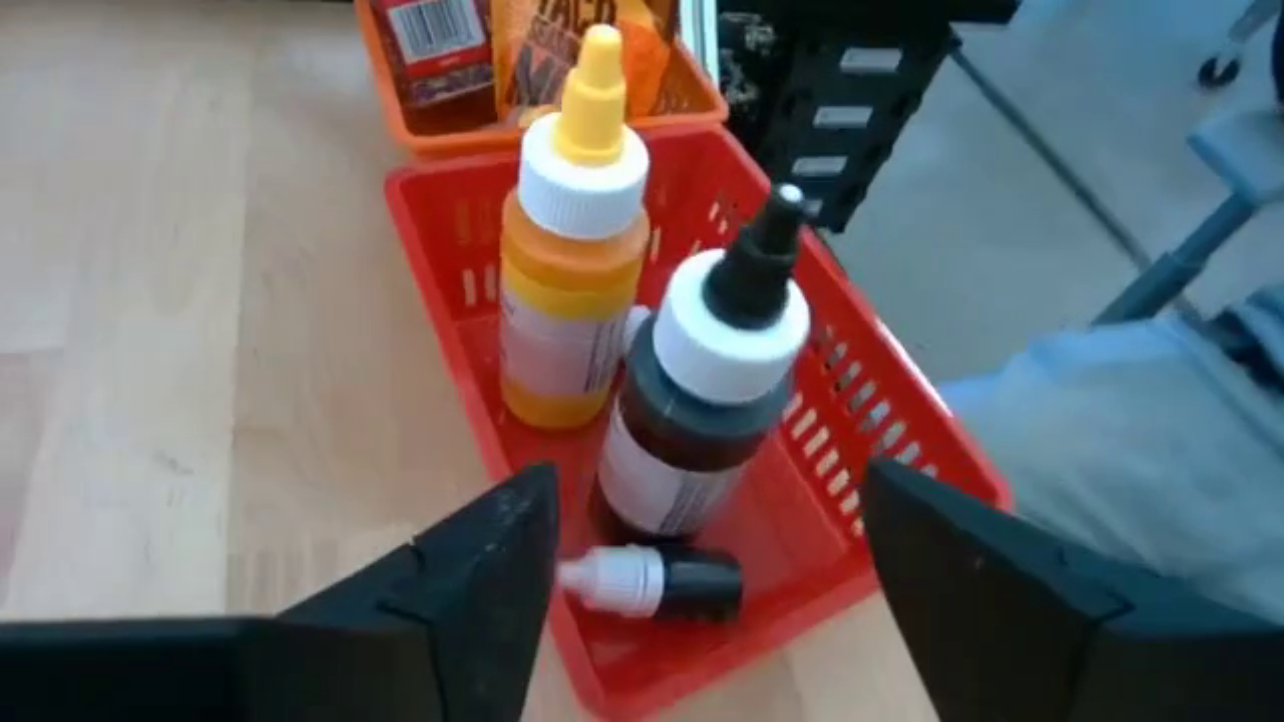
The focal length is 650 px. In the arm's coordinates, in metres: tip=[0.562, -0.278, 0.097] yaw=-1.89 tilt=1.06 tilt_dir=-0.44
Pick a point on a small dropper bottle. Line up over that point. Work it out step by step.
Small dropper bottle: pixel (653, 582)
Spot straight below the gripper: (637, 612)
Gap right in the picture ≈ 0.003 m
Gap up in the picture ≈ 0.006 m
Picture right, in the arm's axes = (cos(yaw), sin(yaw)) = (cos(-1.89), sin(-1.89)) = (-0.314, -0.949)
Picture up, in the arm's axes = (-sin(yaw), cos(yaw)) = (0.949, -0.314)
Move = gap right * picture right + gap up * picture up = 0.003 * (-0.314, -0.949) + 0.006 * (0.949, -0.314) = (0.005, -0.005) m
Goal = tip + move = (0.562, -0.278) + (0.005, -0.005) = (0.567, -0.283) m
Length of the move = sqrt(0.005^2 + (-0.005)^2) = 0.007 m
Lined up to begin with (within 0.02 m)? 0.007 < 0.02, so yes
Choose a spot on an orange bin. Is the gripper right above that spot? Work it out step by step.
Orange bin: pixel (526, 71)
Spot straight below the gripper: (637, 612)
Gap right in the picture ≈ -0.049 m
Gap up in the picture ≈ 0.170 m
Picture right, in the arm's axes = (cos(yaw), sin(yaw)) = (cos(-1.89), sin(-1.89)) = (-0.314, -0.949)
Picture up, in the arm's axes = (-sin(yaw), cos(yaw)) = (0.949, -0.314)
Move = gap right * picture right + gap up * picture up = -0.049 * (-0.314, -0.949) + 0.170 * (0.949, -0.314) = (0.177, -0.007) m
Goal = tip + move = (0.562, -0.278) + (0.177, -0.007) = (0.739, -0.285) m
Length of the move = sqrt(0.177^2 + (-0.007)^2) = 0.177 m
Lined up (within 0.02 m)? 0.177 >= 0.02, so no
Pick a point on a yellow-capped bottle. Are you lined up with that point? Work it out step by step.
Yellow-capped bottle: pixel (568, 251)
Spot straight below the gripper: (637, 612)
Gap right in the picture ≈ -0.028 m
Gap up in the picture ≈ 0.055 m
Picture right, in the arm's axes = (cos(yaw), sin(yaw)) = (cos(-1.89), sin(-1.89)) = (-0.314, -0.949)
Picture up, in the arm's axes = (-sin(yaw), cos(yaw)) = (0.949, -0.314)
Move = gap right * picture right + gap up * picture up = -0.028 * (-0.314, -0.949) + 0.055 * (0.949, -0.314) = (0.061, 0.009) m
Goal = tip + move = (0.562, -0.278) + (0.061, 0.009) = (0.623, -0.269) m
Length of the move = sqrt(0.061^2 + 0.009^2) = 0.062 m
Lined up (within 0.02 m)? 0.062 >= 0.02, so no
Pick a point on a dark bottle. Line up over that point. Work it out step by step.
Dark bottle: pixel (703, 392)
Spot straight below the gripper: (637, 612)
Gap right in the picture ≈ 0.000 m
Gap up in the picture ≈ 0.019 m
Picture right, in the arm's axes = (cos(yaw), sin(yaw)) = (cos(-1.89), sin(-1.89)) = (-0.314, -0.949)
Picture up, in the arm's axes = (-sin(yaw), cos(yaw)) = (0.949, -0.314)
Move = gap right * picture right + gap up * picture up = 0.000 * (-0.314, -0.949) + 0.019 * (0.949, -0.314) = (0.018, -0.006) m
Goal = tip + move = (0.562, -0.278) + (0.018, -0.006) = (0.580, -0.284) m
Length of the move = sqrt(0.018^2 + (-0.006)^2) = 0.019 m
Lined up to begin with (within 0.02 m)? 0.019 < 0.02, so yes
